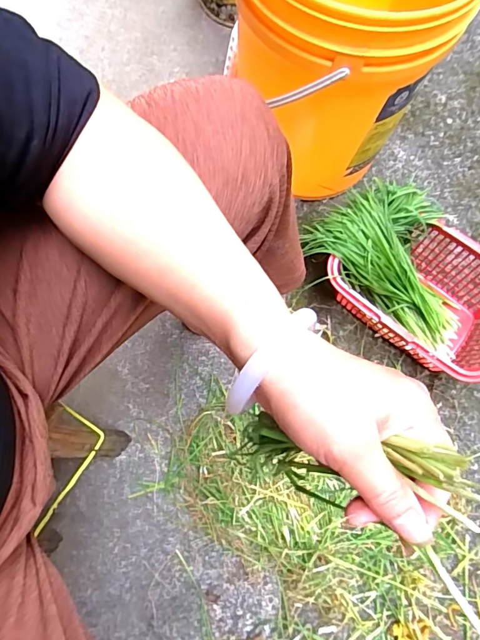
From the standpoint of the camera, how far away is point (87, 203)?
0.801 feet

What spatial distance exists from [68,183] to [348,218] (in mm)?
505

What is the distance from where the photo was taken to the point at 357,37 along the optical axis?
0.466 m

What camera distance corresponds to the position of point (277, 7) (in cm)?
46.7

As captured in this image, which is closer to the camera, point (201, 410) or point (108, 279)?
point (108, 279)

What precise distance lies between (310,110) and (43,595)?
594 millimetres

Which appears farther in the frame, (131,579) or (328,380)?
(131,579)

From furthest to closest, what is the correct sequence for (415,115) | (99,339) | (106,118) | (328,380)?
(415,115), (99,339), (106,118), (328,380)

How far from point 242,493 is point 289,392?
473 mm

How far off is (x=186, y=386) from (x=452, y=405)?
0.434 m

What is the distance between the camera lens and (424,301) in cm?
68.5

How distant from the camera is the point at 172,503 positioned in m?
0.661

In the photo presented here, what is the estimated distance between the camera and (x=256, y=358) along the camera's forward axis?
8.55 inches

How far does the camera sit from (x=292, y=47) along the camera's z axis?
0.502m

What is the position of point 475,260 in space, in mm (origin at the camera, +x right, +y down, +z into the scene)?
(371, -94, 686)

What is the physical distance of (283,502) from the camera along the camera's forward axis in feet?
2.074

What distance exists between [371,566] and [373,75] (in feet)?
2.159

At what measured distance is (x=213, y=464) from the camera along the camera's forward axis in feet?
2.120

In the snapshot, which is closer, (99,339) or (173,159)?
(173,159)

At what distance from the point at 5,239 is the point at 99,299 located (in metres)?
0.079

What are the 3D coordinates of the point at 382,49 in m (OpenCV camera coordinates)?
(0.156, -0.297, 0.478)

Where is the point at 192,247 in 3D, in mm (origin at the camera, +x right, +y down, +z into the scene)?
(-26, -40, 241)

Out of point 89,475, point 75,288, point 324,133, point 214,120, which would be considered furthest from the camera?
point 89,475
